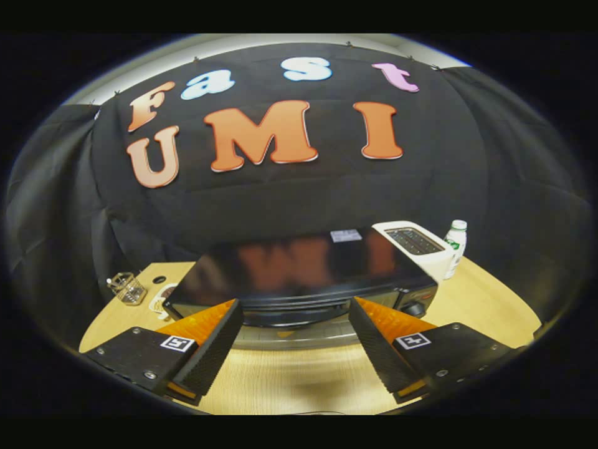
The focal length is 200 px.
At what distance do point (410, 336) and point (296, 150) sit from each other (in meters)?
0.754

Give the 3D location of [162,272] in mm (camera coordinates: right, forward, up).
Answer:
(-591, 714, -229)

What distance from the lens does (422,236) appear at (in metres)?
0.443

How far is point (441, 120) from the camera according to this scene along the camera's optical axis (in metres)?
0.628

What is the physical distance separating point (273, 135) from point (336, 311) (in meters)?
0.717

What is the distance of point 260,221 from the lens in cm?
82.0

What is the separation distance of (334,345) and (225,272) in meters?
0.237

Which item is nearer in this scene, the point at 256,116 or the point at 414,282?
the point at 414,282

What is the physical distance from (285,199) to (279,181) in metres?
0.087

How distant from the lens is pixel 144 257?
911mm

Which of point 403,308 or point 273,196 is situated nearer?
point 403,308

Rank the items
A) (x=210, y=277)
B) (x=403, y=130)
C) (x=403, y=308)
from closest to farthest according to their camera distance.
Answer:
1. (x=403, y=308)
2. (x=210, y=277)
3. (x=403, y=130)

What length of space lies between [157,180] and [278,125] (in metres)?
0.615

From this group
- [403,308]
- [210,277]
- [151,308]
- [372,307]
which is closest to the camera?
[372,307]

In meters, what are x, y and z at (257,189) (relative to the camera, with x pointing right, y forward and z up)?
(-0.162, 0.781, 0.157)

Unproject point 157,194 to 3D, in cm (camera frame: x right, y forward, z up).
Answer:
(-67.7, 79.6, 17.5)

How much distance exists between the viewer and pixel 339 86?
61.3 centimetres

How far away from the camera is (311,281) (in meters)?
0.253

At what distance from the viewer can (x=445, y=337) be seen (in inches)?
2.49

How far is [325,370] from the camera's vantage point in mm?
253

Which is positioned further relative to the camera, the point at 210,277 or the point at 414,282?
the point at 210,277

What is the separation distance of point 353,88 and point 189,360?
931mm

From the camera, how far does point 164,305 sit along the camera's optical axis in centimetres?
20.9
